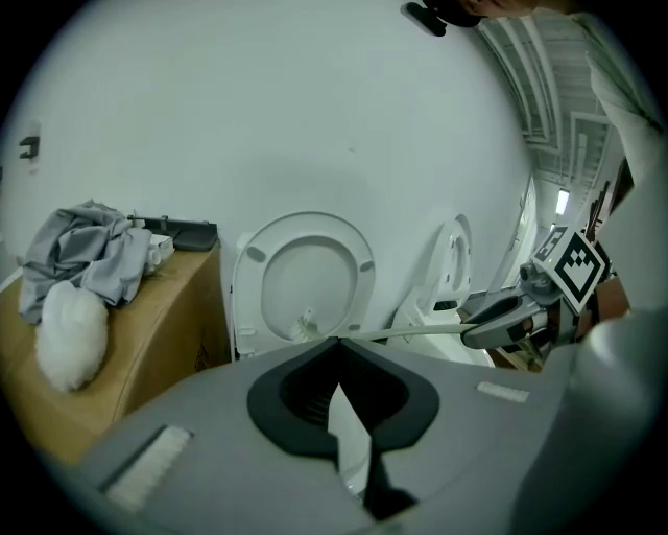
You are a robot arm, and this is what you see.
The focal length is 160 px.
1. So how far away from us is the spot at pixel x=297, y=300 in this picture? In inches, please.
I'd say 15.0 in.
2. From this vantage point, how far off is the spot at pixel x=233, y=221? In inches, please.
It's roughly 17.5 in from the lens.
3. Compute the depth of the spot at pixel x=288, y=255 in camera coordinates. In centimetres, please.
It's 33.3 cm away.
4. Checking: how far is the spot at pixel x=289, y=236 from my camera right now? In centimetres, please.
30.8 cm or so.
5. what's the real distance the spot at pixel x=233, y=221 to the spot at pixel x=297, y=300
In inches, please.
That's roughly 13.1 in.
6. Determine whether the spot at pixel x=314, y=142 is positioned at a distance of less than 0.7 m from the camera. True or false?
true
